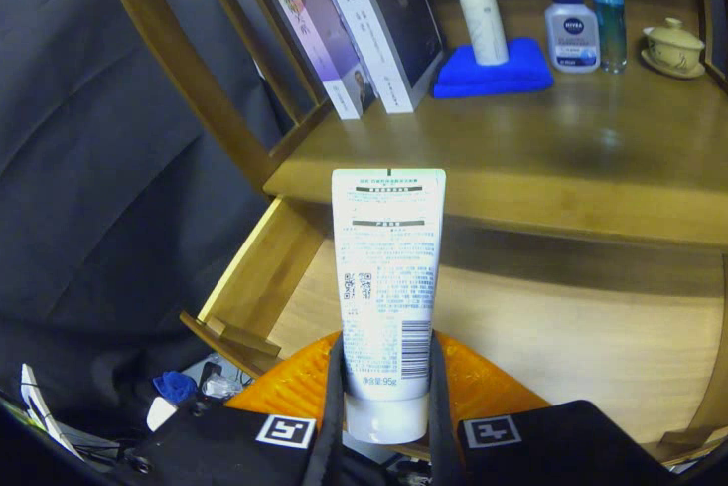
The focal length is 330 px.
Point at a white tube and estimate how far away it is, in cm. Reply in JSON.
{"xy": [386, 273], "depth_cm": 10.6}
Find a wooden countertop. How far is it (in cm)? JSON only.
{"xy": [575, 144], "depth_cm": 24.3}
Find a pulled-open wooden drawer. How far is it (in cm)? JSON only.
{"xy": [575, 333], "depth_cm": 23.2}
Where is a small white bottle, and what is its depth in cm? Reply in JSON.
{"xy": [571, 35], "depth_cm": 27.4}
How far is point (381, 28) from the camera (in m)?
0.273
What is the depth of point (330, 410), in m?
0.074
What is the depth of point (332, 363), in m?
0.105
